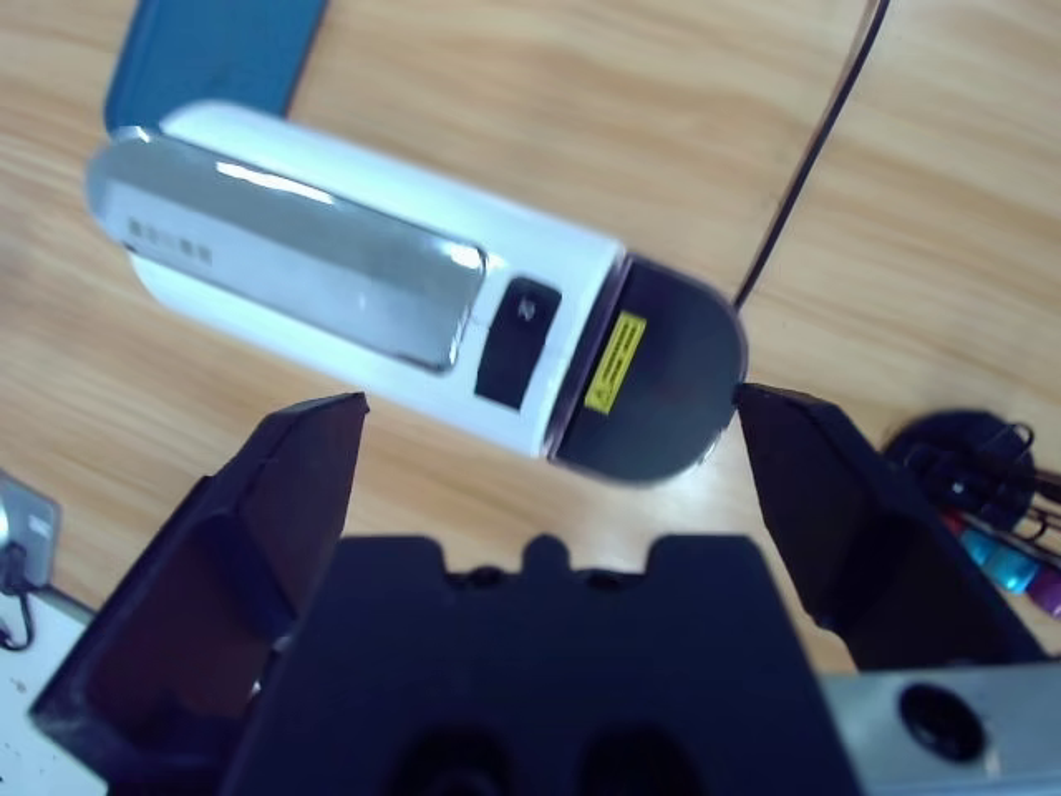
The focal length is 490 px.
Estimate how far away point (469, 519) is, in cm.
42.7
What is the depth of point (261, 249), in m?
0.19
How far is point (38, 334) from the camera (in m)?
0.47
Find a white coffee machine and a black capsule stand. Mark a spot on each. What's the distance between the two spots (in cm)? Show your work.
White coffee machine: pixel (358, 276), depth: about 18.2 cm
Black capsule stand: pixel (980, 473), depth: about 34.5 cm
Difference across the image: about 38.9 cm
Depth difference = 34.5 - 18.2 = 16.3 cm
Total distance = sqrt(difference across the image^2 + depth difference^2) = sqrt(38.9^2 + 16.3^2) = 42.2 cm
